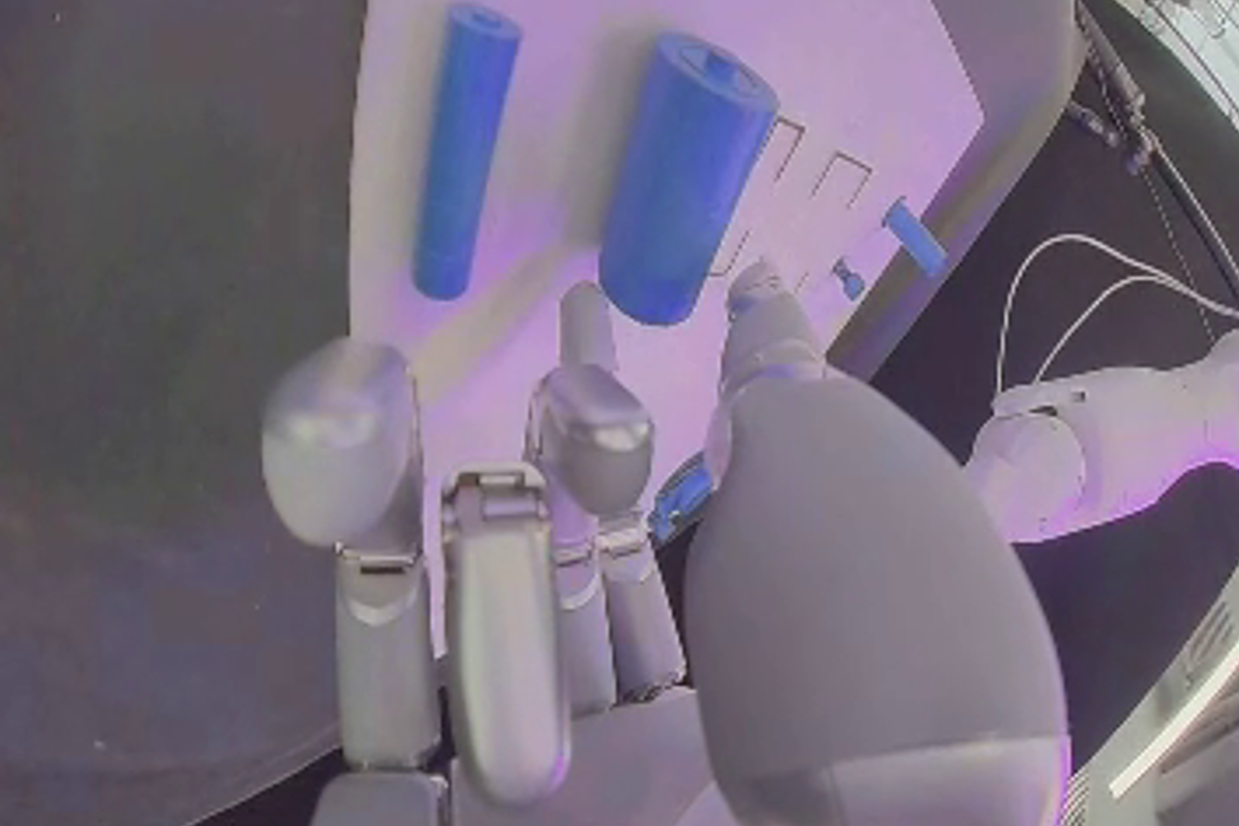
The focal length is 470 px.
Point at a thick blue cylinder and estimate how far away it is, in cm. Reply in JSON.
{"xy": [701, 124], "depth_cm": 9.9}
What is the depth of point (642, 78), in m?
0.11
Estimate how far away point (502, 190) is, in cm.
10.8
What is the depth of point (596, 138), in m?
0.12
